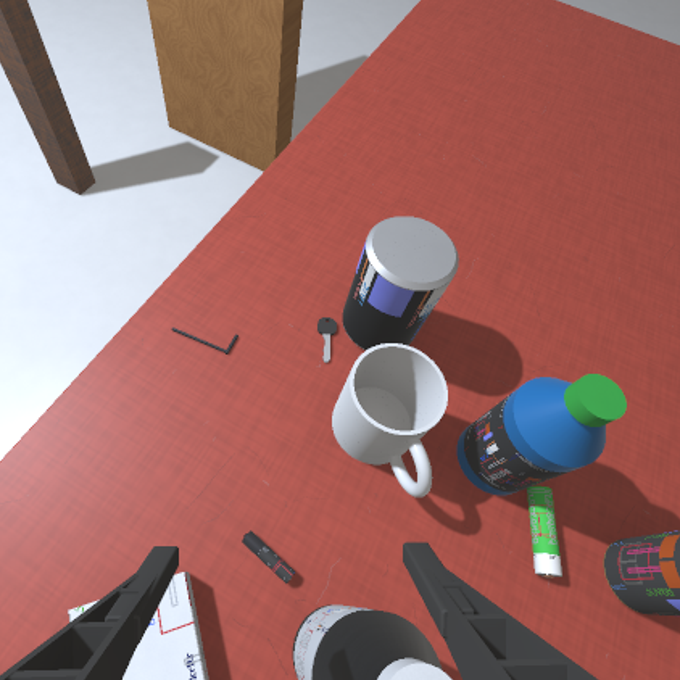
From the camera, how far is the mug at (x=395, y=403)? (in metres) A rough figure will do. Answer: Approximately 0.40 m.
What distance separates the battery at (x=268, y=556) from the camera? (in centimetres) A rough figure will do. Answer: It's roughly 32 cm from the lens.
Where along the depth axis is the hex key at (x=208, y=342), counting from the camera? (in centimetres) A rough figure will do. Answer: Estimated at 40 cm.
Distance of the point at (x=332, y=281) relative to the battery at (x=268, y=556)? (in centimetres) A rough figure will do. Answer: approx 27 cm
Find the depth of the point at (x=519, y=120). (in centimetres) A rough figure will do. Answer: Estimated at 66 cm.
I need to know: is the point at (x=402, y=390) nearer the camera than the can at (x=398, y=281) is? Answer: no
